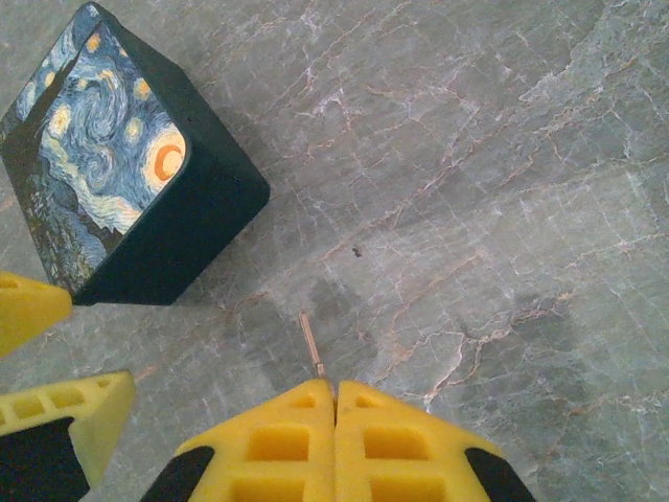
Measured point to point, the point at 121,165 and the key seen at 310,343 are 0.149 meters apart.
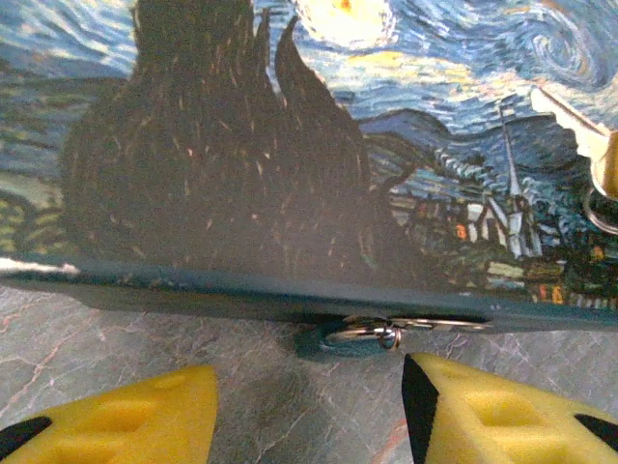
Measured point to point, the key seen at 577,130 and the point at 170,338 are 0.122 meters apart.
